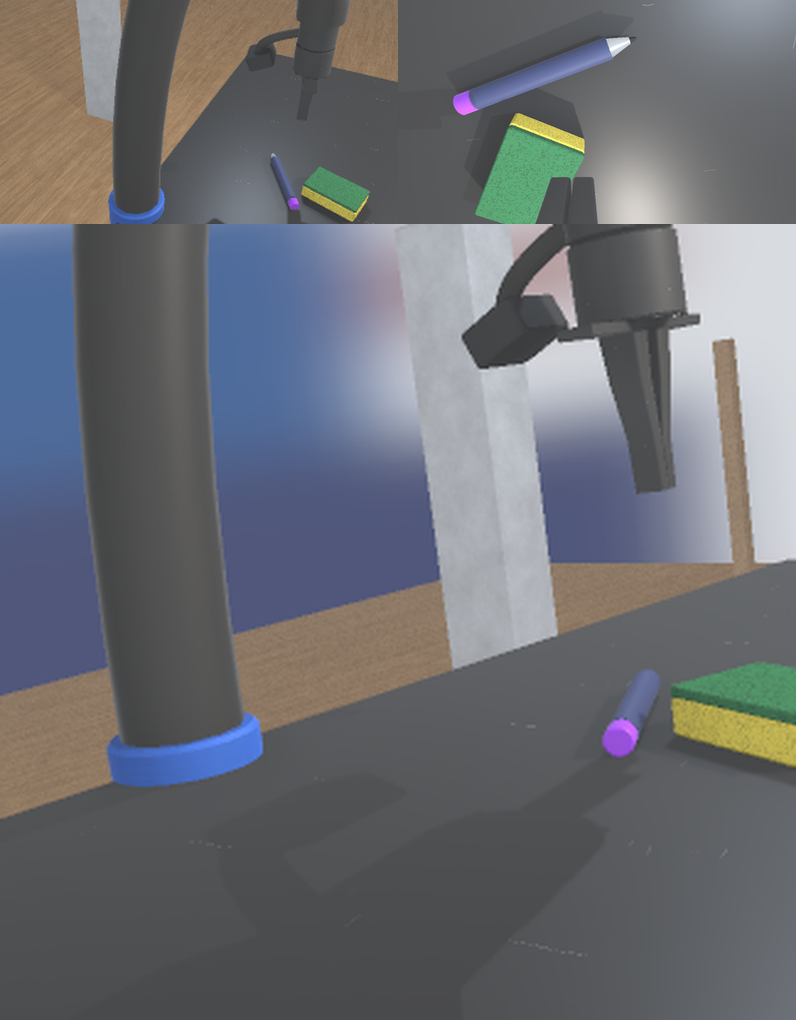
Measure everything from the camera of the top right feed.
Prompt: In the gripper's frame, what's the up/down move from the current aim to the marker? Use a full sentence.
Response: On the wrist cam picture, the marker is away from where the fingers aim, vertically, by 1.7 cm up.

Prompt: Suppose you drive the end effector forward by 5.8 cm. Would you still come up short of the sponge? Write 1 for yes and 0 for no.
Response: 1

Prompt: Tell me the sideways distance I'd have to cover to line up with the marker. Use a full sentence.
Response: The sideways correction needed to align the end effector with the marker is 3.0 cm to the left.

